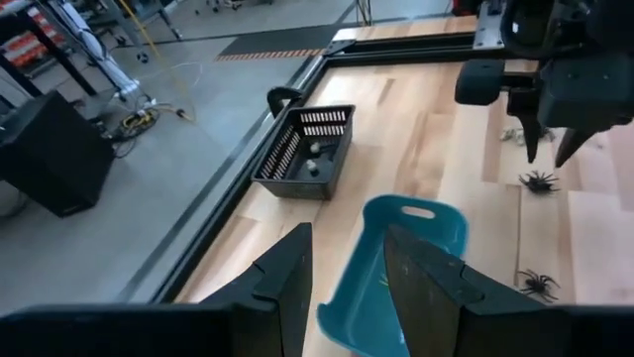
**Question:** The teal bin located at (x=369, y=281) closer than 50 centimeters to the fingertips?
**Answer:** Yes.

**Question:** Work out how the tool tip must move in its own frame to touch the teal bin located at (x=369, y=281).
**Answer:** 4.2 centimeters right, then 15.7 centimeters down, then 18.3 centimeters forward.

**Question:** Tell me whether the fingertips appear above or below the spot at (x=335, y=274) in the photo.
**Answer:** Above.

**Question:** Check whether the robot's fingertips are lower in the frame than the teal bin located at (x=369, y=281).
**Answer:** No.

